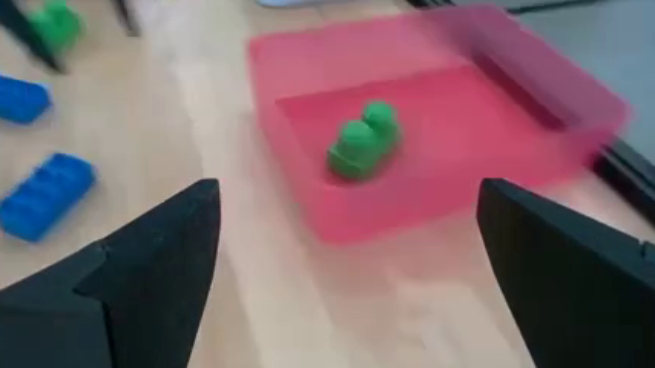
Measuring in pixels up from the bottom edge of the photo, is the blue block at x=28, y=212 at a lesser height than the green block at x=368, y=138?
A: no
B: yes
B
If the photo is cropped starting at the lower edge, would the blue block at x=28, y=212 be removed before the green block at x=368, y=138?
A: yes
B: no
A
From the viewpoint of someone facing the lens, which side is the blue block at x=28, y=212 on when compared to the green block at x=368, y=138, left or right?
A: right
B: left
A
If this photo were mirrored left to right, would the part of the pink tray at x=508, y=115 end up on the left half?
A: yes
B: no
A
